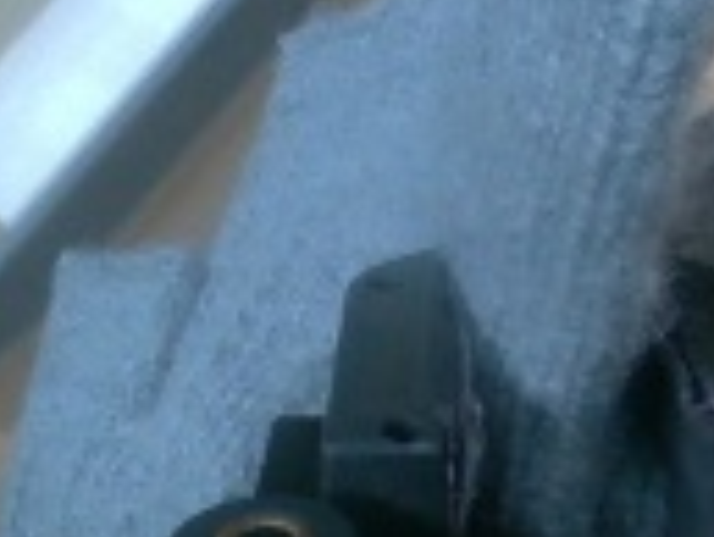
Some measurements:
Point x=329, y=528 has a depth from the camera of 73 mm.
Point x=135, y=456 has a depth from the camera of 122 mm.
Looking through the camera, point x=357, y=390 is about 83 mm away.
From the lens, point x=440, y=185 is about 116 mm away.
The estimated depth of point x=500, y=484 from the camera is 93 mm.
